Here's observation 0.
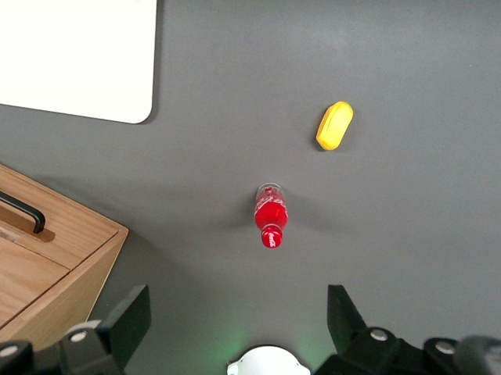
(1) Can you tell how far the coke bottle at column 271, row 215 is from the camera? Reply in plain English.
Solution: Close to 43.3 cm.
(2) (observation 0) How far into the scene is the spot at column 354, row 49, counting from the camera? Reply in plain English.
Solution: About 49.8 cm from the camera.
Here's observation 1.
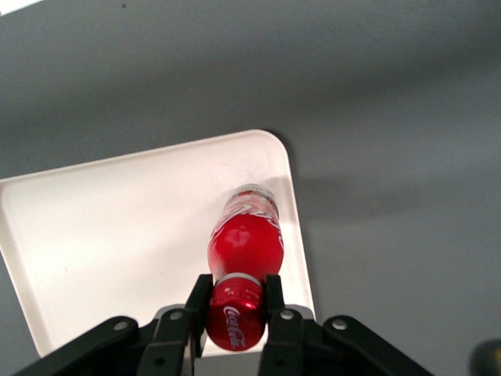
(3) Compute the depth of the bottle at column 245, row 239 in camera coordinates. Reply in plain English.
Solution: Its depth is about 17.1 cm.
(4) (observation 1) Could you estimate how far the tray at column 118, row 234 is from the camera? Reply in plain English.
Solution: About 36.7 cm.
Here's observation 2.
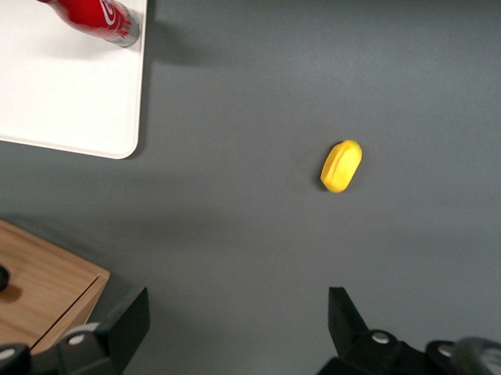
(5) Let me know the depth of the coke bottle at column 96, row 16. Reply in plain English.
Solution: Close to 33.4 cm.
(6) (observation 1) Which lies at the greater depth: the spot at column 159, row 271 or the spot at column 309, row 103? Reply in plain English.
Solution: The farther one is the spot at column 159, row 271.
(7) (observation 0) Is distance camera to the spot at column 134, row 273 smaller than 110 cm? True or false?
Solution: True.
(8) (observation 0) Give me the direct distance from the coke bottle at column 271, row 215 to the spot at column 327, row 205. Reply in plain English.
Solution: I get 18.2 cm.
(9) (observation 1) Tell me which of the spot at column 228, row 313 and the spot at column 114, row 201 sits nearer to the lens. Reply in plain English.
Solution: The spot at column 228, row 313 is nearer.
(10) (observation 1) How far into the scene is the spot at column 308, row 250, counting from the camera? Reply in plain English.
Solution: Estimated at 35.3 cm.
